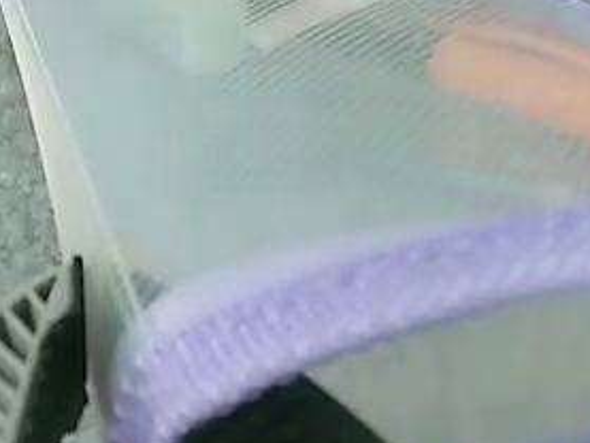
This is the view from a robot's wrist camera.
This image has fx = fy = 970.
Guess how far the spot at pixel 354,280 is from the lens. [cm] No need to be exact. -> 10 cm
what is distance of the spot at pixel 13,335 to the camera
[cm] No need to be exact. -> 11 cm
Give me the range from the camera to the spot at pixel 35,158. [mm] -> 237 mm
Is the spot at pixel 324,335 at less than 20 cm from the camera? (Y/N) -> Y
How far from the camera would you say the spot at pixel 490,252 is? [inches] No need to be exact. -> 4 in
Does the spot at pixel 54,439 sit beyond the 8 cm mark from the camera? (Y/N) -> Y
